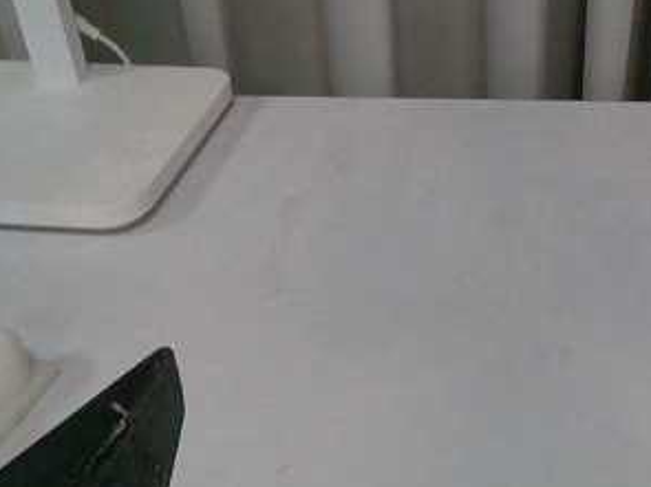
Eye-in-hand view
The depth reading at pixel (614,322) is 35 cm.
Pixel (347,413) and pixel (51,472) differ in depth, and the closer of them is pixel (51,472).
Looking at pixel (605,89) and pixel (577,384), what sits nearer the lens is pixel (577,384).
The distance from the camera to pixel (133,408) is 9 cm.
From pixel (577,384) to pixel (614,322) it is 4 cm.
